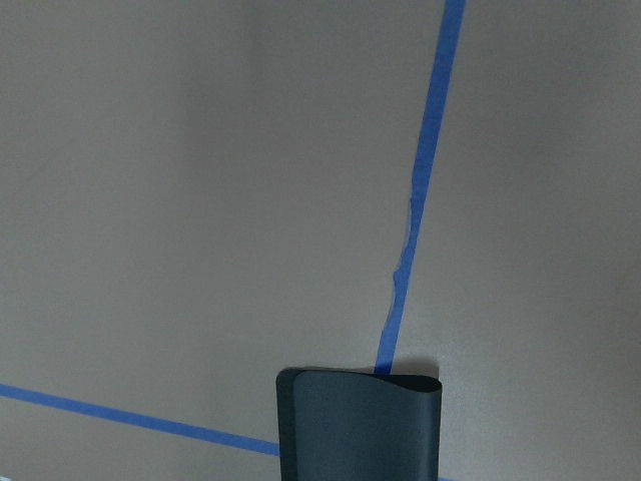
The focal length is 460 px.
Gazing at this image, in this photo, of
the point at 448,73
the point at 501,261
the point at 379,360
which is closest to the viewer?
the point at 448,73

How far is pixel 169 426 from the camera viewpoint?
1.004 ft

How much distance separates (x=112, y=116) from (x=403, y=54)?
0.157 meters

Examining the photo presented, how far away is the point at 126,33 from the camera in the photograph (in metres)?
0.236

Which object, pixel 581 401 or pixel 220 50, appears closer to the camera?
pixel 220 50

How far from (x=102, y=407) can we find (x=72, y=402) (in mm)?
21

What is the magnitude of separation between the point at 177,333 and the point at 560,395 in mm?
229

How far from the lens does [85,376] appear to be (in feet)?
0.995

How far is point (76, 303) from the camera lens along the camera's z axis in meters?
0.288

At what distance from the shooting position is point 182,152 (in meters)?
0.251

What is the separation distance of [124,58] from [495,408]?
11.20 inches

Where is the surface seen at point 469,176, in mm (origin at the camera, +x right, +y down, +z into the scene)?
(76, -32, 237)

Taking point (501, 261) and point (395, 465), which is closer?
point (501, 261)

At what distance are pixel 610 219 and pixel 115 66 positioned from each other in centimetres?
26.7

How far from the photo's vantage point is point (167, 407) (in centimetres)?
30.2

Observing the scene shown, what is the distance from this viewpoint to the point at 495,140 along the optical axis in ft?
0.754

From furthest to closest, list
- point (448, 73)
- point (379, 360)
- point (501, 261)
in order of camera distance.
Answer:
point (379, 360) > point (501, 261) > point (448, 73)

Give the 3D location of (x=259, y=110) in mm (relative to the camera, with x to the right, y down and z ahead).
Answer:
(-32, -66, 239)

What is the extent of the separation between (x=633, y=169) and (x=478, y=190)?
0.243 feet

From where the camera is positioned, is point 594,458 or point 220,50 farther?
point 594,458

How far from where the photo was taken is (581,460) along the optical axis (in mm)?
277

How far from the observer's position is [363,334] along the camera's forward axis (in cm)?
27.0

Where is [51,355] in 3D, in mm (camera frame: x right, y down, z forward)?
(-176, 76, 301)
